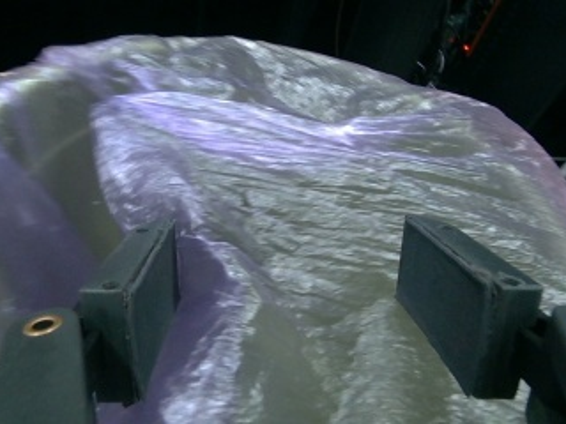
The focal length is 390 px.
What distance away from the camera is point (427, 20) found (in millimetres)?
1443

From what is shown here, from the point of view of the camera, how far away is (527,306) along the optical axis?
0.071m

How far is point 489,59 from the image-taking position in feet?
5.872

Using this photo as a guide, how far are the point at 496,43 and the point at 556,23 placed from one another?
0.307 metres

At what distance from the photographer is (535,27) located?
154.7 centimetres

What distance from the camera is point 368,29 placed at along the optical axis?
1555mm

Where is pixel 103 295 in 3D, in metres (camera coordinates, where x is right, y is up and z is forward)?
(-0.031, -0.014, 0.064)

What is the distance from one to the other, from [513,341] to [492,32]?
208.8 cm

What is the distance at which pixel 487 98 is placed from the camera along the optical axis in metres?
1.808

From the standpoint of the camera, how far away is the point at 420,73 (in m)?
1.779

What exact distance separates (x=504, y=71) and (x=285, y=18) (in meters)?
0.972

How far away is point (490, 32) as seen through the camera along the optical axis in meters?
1.781

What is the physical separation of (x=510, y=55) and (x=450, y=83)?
1.028 feet

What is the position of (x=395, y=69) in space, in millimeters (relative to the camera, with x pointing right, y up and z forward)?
(449, 574, 1583)

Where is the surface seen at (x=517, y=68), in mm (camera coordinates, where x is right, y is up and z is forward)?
(949, 588, 1631)

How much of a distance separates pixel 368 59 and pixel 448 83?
1.871 feet

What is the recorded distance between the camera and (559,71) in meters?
1.437
